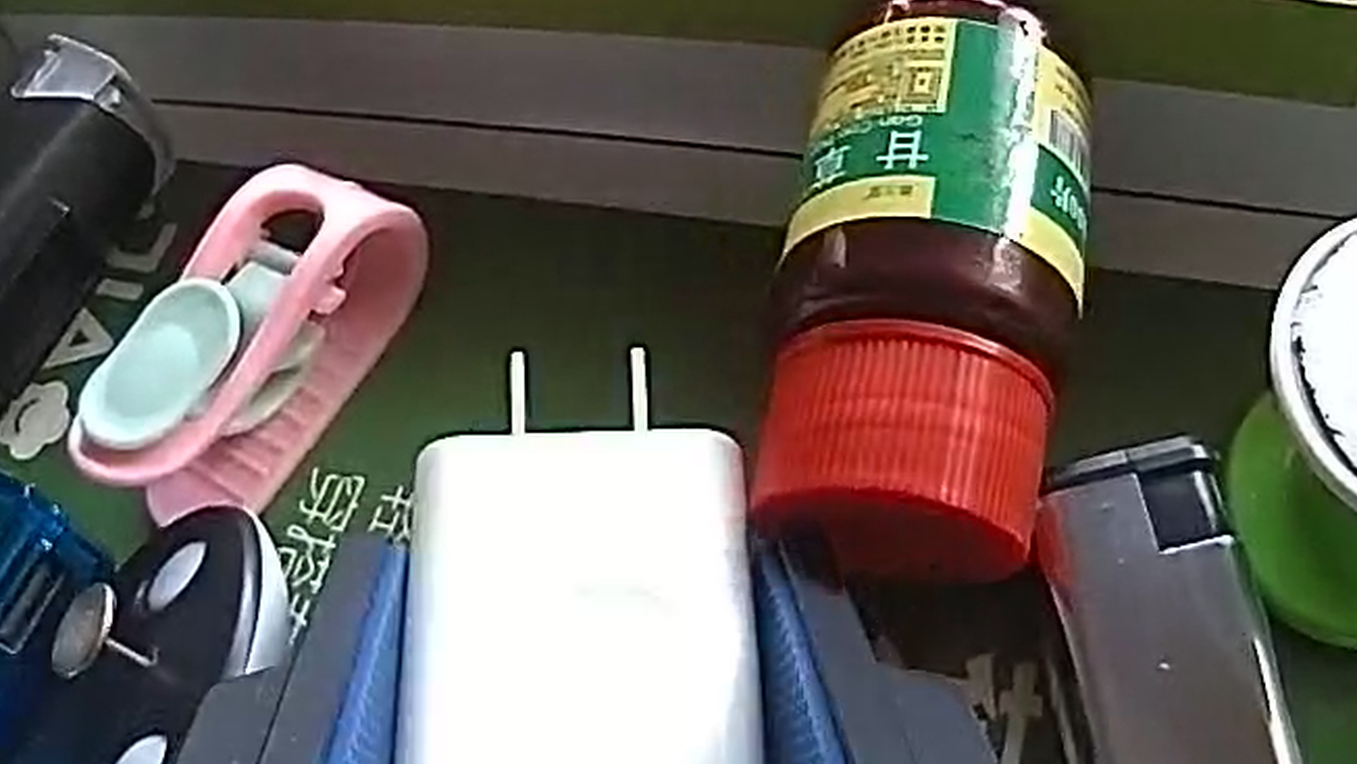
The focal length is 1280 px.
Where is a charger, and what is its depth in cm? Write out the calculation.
Pixel: (581, 677)
Endpoints: (407, 619), (750, 609)
Apparent size = √((750 − 407)² + (619 − 609)²) = 343 px
Actual size ≈ 3.0 cm
Distance from the camera = focal length × actual size / apparent size = 1280 × 3.0 / 343 = 11.2 cm
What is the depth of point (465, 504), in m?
0.116
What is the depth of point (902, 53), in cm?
12.9
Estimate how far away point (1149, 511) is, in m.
0.114
